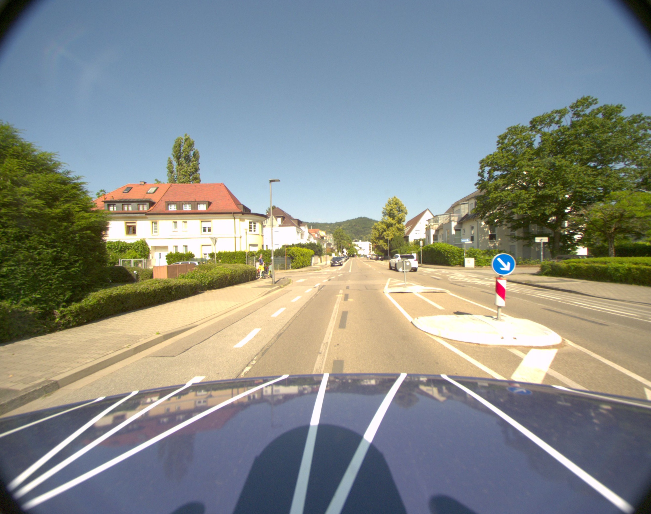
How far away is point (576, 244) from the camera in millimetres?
22621

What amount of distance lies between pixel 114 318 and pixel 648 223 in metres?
23.3

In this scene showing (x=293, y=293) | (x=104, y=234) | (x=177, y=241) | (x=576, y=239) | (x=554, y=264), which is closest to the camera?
(x=104, y=234)

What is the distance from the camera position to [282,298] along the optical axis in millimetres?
9392

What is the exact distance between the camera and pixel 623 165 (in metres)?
19.6

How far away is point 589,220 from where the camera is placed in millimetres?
13198

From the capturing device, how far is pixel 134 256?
88.3 feet

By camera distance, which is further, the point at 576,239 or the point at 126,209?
the point at 126,209

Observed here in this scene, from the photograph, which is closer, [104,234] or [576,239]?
[104,234]

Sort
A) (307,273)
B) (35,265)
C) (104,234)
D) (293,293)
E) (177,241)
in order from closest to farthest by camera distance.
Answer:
(35,265)
(104,234)
(293,293)
(307,273)
(177,241)

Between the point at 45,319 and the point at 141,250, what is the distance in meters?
29.6

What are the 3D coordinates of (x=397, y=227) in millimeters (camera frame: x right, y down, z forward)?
(20744, -9448, 67127)

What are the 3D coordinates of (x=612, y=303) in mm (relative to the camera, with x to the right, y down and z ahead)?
(8563, 1318, 6853)

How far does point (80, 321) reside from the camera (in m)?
5.04

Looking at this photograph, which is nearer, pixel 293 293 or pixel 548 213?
pixel 293 293

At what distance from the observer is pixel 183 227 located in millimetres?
29145

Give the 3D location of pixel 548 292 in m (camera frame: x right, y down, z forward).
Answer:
(8.62, 1.26, 8.87)

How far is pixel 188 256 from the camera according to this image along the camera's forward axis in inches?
951

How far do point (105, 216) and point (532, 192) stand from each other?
27.7 meters

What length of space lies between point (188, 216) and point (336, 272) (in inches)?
856

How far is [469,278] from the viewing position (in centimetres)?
1337

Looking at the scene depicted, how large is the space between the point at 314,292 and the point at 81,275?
7.46 metres

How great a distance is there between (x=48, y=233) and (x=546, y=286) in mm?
16911
